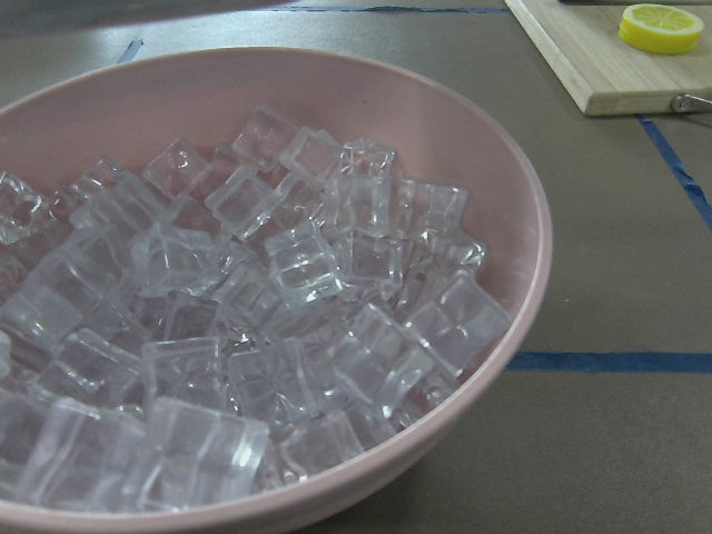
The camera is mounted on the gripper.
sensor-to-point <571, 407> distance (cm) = 21.4
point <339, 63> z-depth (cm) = 22.1
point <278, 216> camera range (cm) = 21.5
